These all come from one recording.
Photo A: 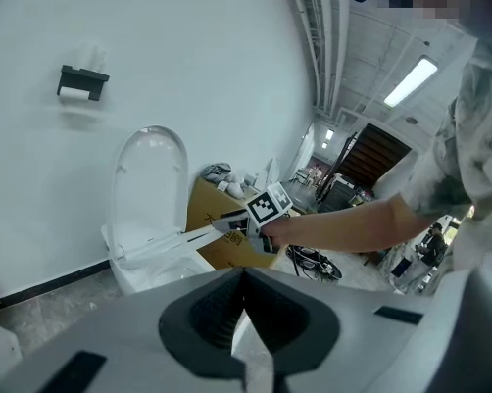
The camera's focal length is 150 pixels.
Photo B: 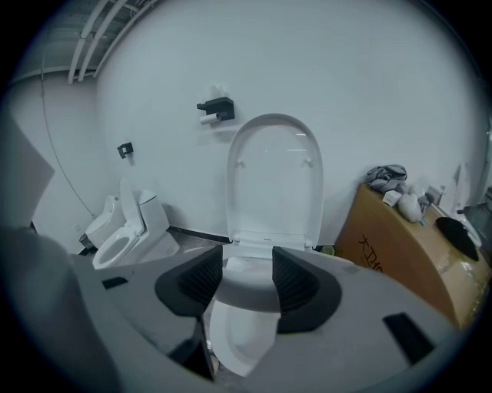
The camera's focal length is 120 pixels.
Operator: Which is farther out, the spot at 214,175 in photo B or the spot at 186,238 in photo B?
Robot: the spot at 186,238 in photo B
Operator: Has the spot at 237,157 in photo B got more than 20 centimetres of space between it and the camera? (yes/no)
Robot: yes
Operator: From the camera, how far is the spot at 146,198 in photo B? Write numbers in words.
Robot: seventy-three centimetres
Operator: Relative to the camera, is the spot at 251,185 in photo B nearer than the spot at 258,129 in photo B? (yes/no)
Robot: no
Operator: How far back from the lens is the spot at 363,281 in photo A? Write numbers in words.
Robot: one hundred eighty-nine centimetres
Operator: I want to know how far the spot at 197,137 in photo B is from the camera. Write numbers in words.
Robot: sixty-eight centimetres
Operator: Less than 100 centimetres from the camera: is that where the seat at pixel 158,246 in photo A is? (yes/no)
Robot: yes
